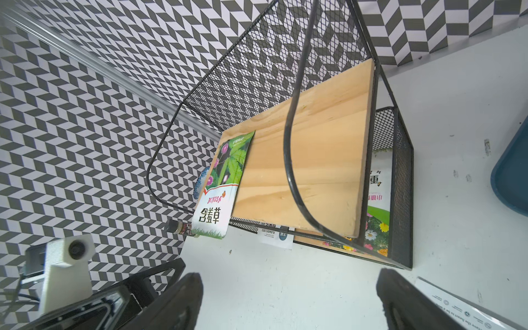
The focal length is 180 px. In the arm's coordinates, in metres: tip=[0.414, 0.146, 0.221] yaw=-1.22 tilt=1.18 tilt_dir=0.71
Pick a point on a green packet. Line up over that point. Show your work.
Green packet: pixel (211, 216)
Spot straight below the gripper: (385, 290)
Error right in the picture: about -0.149 m
Error up in the picture: about 0.077 m
Picture right, in the arm's axes = (cos(yaw), sin(yaw)) = (cos(-1.22), sin(-1.22)) = (0.344, -0.939)
Picture up, in the arm's axes = (-sin(yaw), cos(yaw)) = (0.939, 0.344)
Move = error right * picture right + error up * picture up = -0.149 * (0.344, -0.939) + 0.077 * (0.939, 0.344) = (0.021, 0.166) m
Goal = tip + move = (0.414, 0.146) + (0.021, 0.166) = (0.435, 0.312) m
Distance to move = sqrt(0.021^2 + 0.166^2) = 0.167 m
Already lined up (within 0.02 m)? 0.167 >= 0.02, so no
